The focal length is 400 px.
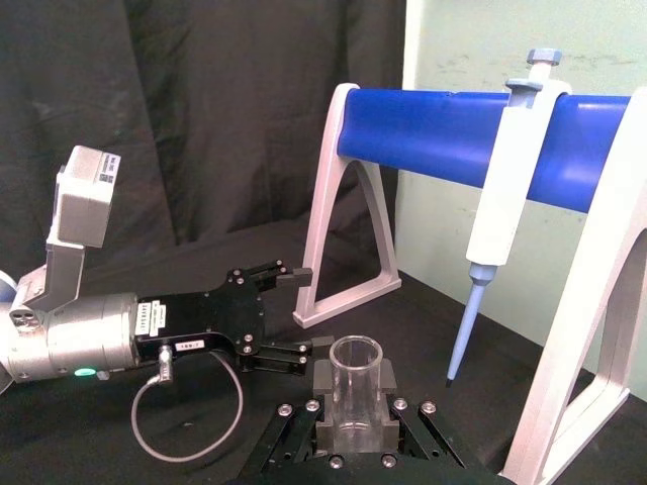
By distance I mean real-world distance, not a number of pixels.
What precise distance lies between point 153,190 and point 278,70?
0.309 meters

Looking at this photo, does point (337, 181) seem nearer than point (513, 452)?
No

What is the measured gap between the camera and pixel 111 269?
676mm

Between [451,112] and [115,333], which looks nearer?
[115,333]

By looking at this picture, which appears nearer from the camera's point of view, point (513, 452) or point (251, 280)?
point (513, 452)

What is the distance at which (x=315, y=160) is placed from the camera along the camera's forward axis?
0.823 metres

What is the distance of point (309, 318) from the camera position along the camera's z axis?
500 millimetres

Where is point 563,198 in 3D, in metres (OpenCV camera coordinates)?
(0.154, -0.029, 0.253)

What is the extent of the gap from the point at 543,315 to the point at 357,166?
545 mm

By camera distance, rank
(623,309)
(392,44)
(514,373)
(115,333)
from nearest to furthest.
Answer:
(115,333), (623,309), (514,373), (392,44)

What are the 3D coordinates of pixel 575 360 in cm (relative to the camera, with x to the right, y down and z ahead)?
(16.0, 7.4, 24.9)

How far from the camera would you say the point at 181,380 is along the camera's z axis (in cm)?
41.7

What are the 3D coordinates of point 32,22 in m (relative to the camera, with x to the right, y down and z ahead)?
(-0.386, -0.294, 0.526)

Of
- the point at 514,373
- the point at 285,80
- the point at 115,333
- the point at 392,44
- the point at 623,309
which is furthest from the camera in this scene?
the point at 392,44

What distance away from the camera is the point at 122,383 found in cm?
41.7

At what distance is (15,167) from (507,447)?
27.97 inches

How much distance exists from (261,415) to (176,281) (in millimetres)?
327

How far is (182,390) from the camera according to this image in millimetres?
404

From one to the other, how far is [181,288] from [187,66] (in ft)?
1.174

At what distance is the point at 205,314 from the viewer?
316 mm

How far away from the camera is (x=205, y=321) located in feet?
1.019

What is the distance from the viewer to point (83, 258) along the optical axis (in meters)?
0.232

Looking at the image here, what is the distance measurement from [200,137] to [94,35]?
0.206m
